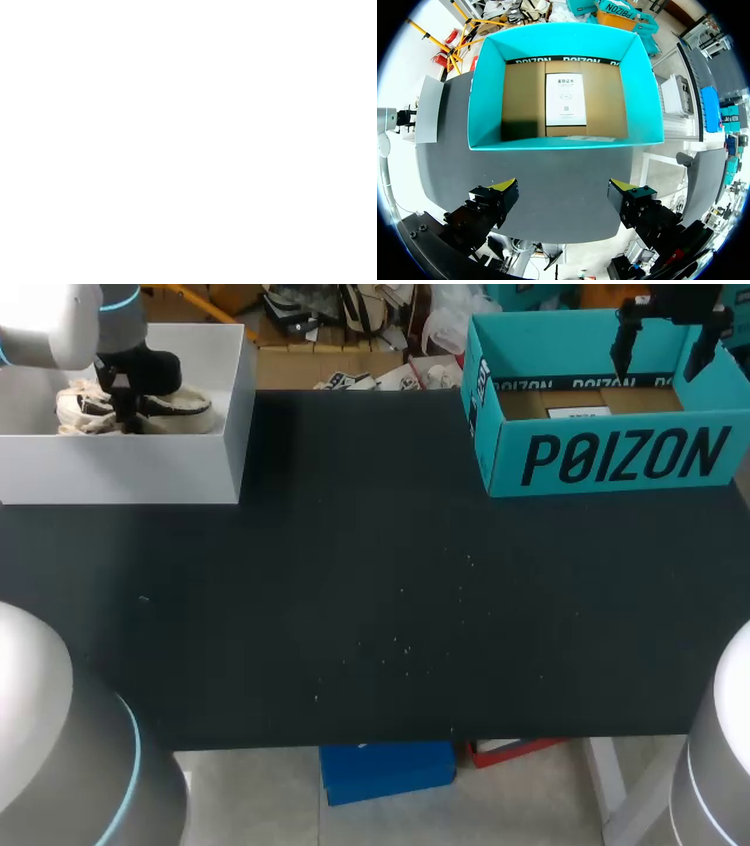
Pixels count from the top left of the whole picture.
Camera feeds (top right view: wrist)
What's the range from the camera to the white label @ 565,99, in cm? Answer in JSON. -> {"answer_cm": 34.6}
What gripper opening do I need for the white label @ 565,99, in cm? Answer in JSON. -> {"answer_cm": 11.2}
